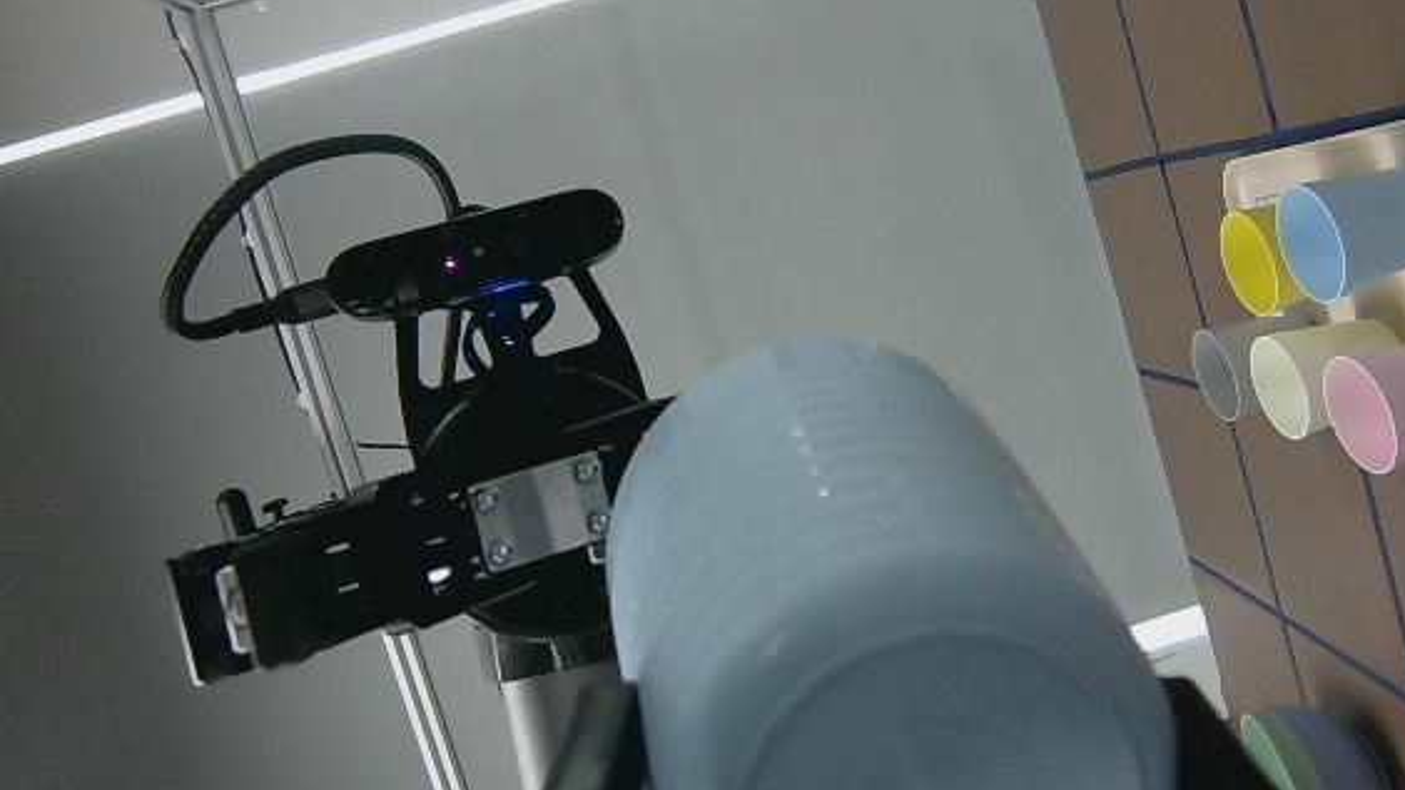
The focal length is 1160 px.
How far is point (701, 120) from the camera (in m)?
2.363
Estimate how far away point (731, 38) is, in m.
2.349
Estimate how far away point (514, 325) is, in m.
0.331
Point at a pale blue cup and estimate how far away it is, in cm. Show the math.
Position in the image: (1353, 230)
Edge pixels: (1358, 175), (1379, 280)
Span in pixels = √((1379 - 1358)² + (280 - 175)²) = 107 px
Actual span ≈ 6.5 cm
Depth = focal length · actual span / span in pixels = 1160 · 6.5 / 107 = 70.5 cm
